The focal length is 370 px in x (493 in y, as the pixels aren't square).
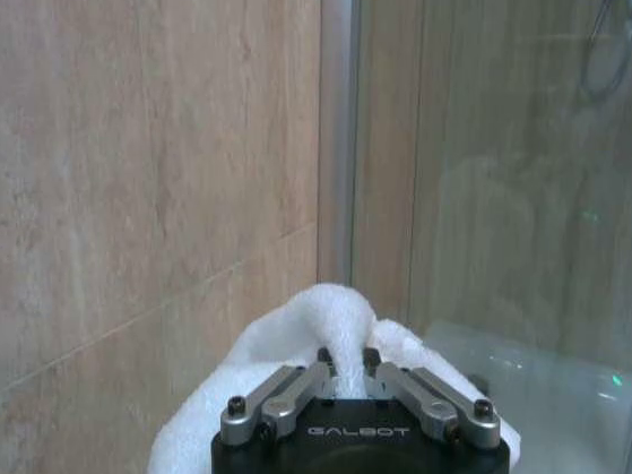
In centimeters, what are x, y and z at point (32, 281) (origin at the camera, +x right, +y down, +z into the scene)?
(-17.2, 2.0, 22.7)

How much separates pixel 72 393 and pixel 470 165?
0.41 m

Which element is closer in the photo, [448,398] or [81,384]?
[448,398]

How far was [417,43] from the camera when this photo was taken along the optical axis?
1.391ft

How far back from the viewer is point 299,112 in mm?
429

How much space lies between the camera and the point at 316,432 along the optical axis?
12.2cm

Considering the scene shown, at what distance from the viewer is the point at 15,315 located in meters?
0.22

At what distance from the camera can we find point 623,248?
1.167ft

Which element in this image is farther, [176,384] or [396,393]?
[176,384]

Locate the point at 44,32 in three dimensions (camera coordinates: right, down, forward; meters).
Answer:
(-0.157, -0.089, 0.215)

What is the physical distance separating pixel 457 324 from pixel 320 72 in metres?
0.29

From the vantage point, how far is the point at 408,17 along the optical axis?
0.42 m

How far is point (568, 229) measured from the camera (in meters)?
0.38

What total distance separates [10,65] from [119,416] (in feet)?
0.64

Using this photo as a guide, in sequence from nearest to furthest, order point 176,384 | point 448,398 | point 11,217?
point 448,398, point 11,217, point 176,384

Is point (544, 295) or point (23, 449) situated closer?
point (23, 449)

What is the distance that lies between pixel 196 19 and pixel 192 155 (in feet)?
0.27

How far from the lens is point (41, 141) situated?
221 mm

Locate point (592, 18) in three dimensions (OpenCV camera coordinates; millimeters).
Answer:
(269, -159, 341)

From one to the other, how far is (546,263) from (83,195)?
43.6 centimetres

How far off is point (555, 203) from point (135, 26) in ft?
1.35

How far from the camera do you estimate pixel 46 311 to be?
0.774 feet

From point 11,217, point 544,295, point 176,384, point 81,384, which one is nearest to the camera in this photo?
point 11,217
